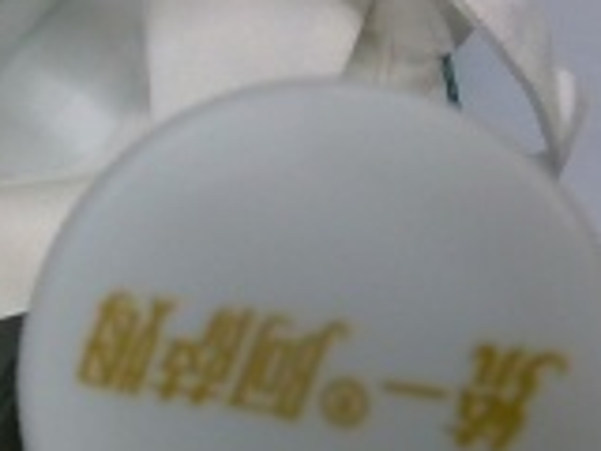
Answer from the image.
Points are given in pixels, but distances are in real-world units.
### Please give distance of point (264, 388) from point (572, 340).
2.7 centimeters

### how far away is point (264, 388) from the camera in this shot
A: 11.9 centimeters
B: 20.5 centimeters
C: 7.0 centimeters
C

### Measure how much further back point (13, 155) is relative to point (377, 441).
A: 16.3 centimeters
B: 26.3 centimeters
B

### From where the camera stands, is point (587, 171) or point (287, 1) closer?
A: point (287, 1)
B: point (587, 171)
A

